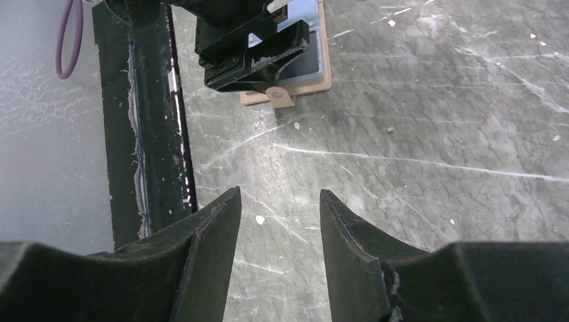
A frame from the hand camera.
**Estimate the real-world distance between the surface at <196, 59> and the surface at <271, 228>.**
Approximately 230 mm

**Estimate the distance between the camera and the surface at <304, 27>.**
Approximately 208 mm

**Is the surface at <337, 80> or is the surface at <196, 59> the farther one from the camera?**
The surface at <196, 59>

**Estimate the distance that separates the surface at <304, 27> and the surface at <51, 84>.**
Approximately 441 mm

**Does the surface at <107, 236> appear closer to the camera than the surface at <427, 236> in this picture?**
No

**What is the Euclidean distance between the surface at <107, 236> and the surface at <427, 236>?**
Approximately 367 mm

**Depth to the surface at <51, 84>, please.**
Approximately 440 mm

**Tell me how far into the scene the surface at <271, 228> sits, measured from the camera.**
Approximately 302 mm

